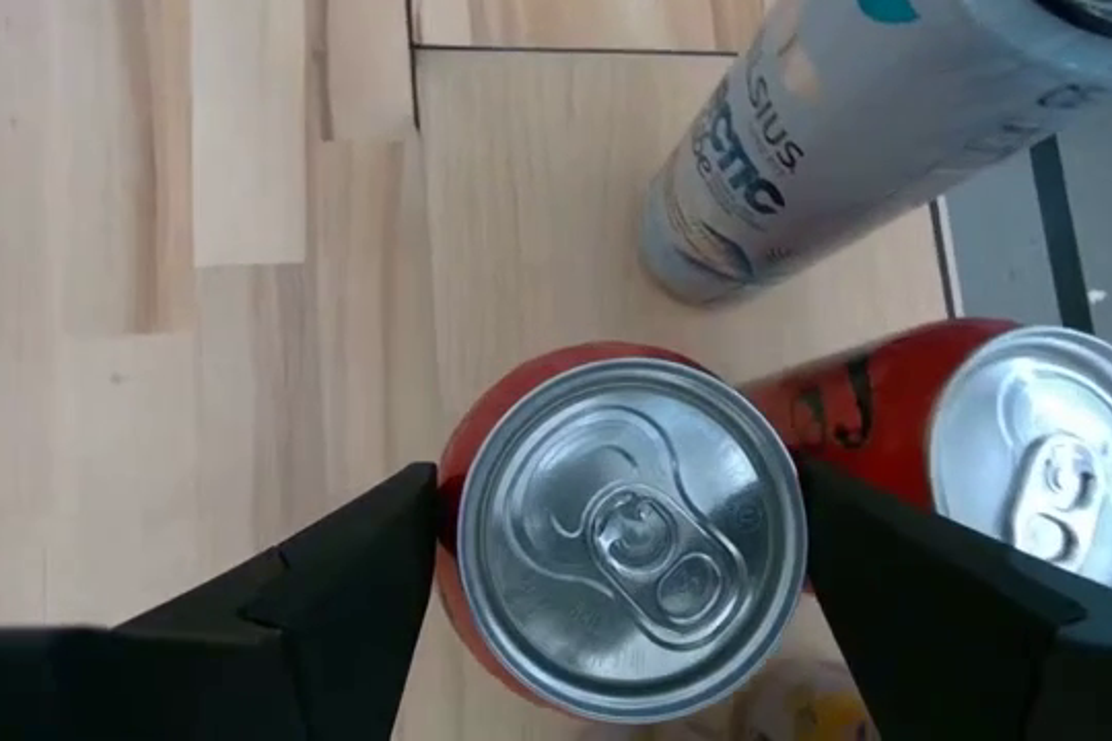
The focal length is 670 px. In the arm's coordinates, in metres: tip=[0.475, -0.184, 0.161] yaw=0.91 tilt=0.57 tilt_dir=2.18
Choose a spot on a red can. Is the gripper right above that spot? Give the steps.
Red can: pixel (620, 534)
Going straight down, the gripper lands at: (627, 487)
Offset right in the image ≈ -0.002 m
Offset up in the image ≈ -0.007 m
Image right, in the arm's axes = (cos(yaw), sin(yaw)) = (cos(0.91), sin(0.91)) = (0.614, 0.790)
Image up, in the arm's axes = (-sin(yaw), cos(yaw)) = (-0.790, 0.614)
Move = offset right × image right + offset up × image up = -0.002 × (0.614, 0.790) + (-0.007) × (-0.790, 0.614) = (0.004, -0.006) m
Target = tip + move = (0.475, -0.184) + (0.004, -0.006) = (0.479, -0.190) m
Length of the move = √(0.004² + (-0.006)²) = 0.007 m
Lined up (within 0.02 m)? 0.007 < 0.02, so yes
